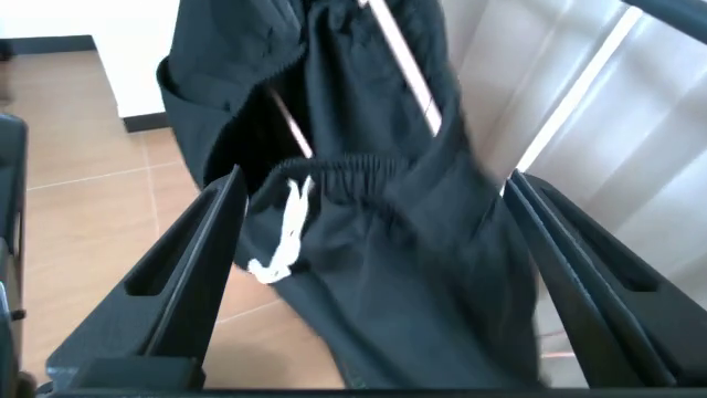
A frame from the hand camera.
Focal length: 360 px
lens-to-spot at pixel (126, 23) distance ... 140 cm
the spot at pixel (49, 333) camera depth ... 107 cm
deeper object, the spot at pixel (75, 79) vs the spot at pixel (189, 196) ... The spot at pixel (75, 79)
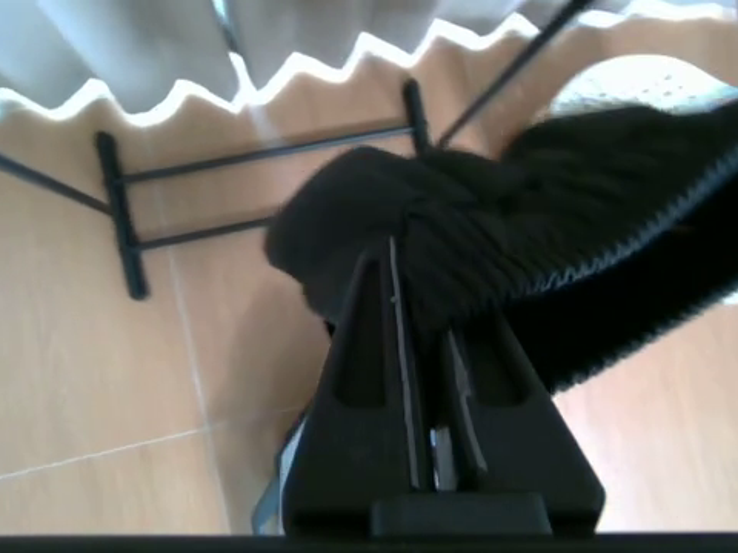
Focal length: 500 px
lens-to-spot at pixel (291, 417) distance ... 123 cm
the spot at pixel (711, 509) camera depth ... 136 cm
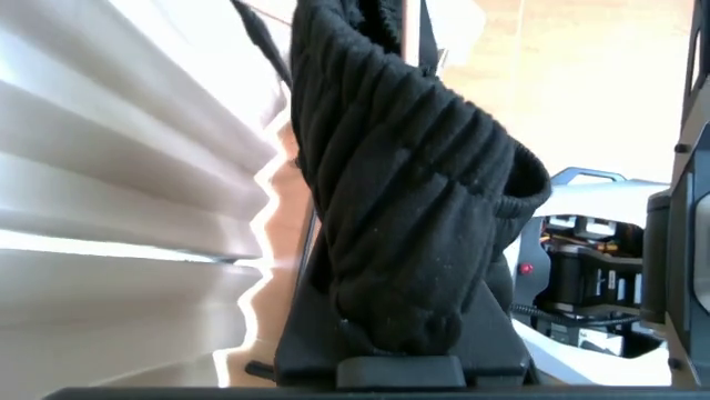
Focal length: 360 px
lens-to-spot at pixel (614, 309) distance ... 92 cm
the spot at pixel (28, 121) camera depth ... 55 cm
